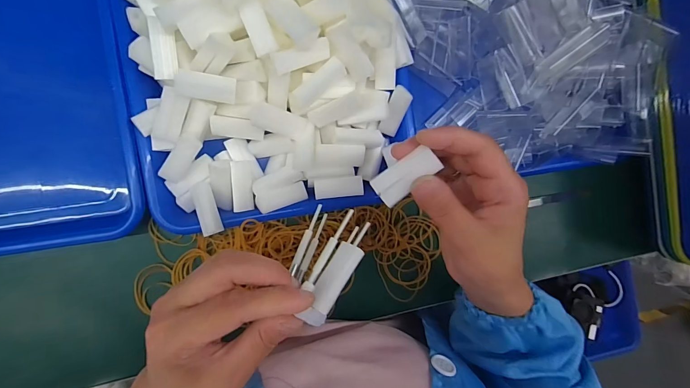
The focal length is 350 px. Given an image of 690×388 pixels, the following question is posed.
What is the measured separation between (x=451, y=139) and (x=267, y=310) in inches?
5.74

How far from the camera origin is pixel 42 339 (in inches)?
13.11

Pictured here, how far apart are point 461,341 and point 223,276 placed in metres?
0.25

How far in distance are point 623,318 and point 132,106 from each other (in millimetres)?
875

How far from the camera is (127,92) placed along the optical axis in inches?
11.45

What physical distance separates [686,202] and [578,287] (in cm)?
39.0

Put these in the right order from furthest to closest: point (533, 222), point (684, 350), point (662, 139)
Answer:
point (684, 350)
point (533, 222)
point (662, 139)

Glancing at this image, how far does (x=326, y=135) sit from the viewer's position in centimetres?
32.4

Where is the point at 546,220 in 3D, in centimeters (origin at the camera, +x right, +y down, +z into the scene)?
(23.5, 3.1, 41.0)

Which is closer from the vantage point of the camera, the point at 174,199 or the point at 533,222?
the point at 174,199

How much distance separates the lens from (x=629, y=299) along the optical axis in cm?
67.8

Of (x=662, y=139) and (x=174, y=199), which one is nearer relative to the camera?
(x=174, y=199)

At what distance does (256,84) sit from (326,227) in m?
0.14

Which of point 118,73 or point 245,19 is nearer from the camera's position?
point 245,19

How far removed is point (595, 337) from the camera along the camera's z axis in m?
0.64

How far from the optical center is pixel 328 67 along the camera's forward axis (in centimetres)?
27.3

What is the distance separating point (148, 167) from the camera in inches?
11.79

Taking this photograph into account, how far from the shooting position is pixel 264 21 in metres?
0.26

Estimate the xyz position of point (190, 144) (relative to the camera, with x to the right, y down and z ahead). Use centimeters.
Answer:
(-13.2, -4.3, 29.2)

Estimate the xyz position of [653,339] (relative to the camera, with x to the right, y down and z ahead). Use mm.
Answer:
(1185, 557, 1364)

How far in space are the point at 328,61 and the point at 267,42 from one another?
0.05 metres

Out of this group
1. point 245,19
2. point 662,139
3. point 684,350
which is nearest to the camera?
point 245,19

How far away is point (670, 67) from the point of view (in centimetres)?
32.4
